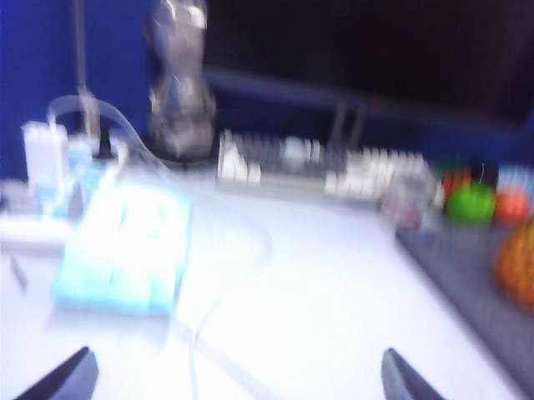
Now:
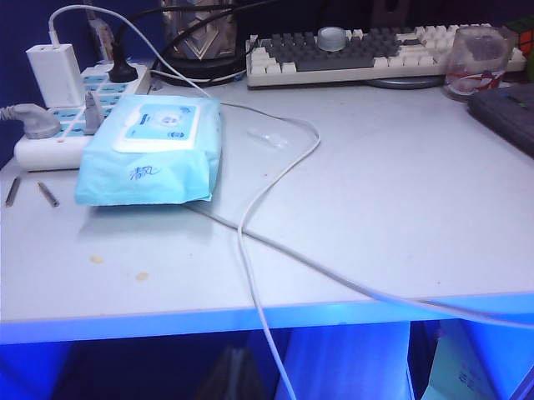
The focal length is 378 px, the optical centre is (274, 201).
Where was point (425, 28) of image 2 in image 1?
[371, 152]
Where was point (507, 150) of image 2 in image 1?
[419, 283]
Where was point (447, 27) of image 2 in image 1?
[389, 155]
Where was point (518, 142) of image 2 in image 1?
[428, 277]
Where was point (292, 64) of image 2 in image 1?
[258, 169]
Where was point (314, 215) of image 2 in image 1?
[257, 328]
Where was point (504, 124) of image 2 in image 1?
[420, 259]
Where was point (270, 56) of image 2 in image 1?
[240, 157]
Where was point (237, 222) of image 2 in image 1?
[190, 327]
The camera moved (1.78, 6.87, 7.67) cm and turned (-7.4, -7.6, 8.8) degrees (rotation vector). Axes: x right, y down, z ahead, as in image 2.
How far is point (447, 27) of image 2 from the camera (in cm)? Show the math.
In image 1: (389, 155)
Lens distortion: small
Corrected for the turn = (389, 155) rotated by (7.4, 7.6, -8.8) degrees = (437, 78)
Disparity in y = 78 − 27 = 51 px
Pixels from centre = 78 − 201 = -123 px
Depth = (focal length × move down − pixels from centre × move ahead) ÷ disparity = (378 × 6.87 − (-123) × 7.67) ÷ 51 = (2596.86 − (-943.41)) ÷ 51 = 3540.27 ÷ 51 = 69.4 cm
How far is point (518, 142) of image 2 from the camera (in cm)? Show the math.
In image 1: (428, 277)
Lens distortion: small
Corrected for the turn = (428, 277) rotated by (7.4, 7.6, -8.8) degrees = (494, 201)
Disparity in y = 201 − 142 = 59 px
Pixels from centre = 201 − 201 = 0 px
Depth = (focal length × move down − pixels from centre × move ahead) ÷ disparity = (378 × 6.87 − 0 × 7.67) ÷ 59 = (2596.86 − 0) ÷ 59 = 2596.86 ÷ 59 = 44.0 cm
